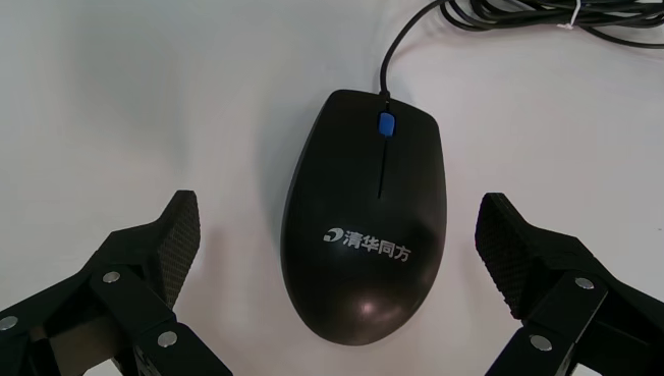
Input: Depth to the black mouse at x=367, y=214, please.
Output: The camera is 16.3 centimetres from the black mouse at x=367, y=214.
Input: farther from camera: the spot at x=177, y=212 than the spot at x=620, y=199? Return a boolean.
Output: False
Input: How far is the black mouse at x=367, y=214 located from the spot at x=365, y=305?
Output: I'd say 3.2 centimetres.
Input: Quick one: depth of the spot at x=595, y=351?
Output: About 10.1 centimetres from the camera.
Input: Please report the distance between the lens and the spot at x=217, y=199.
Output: Around 19.1 centimetres.
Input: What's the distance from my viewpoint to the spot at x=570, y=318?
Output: Depth: 8.9 centimetres.
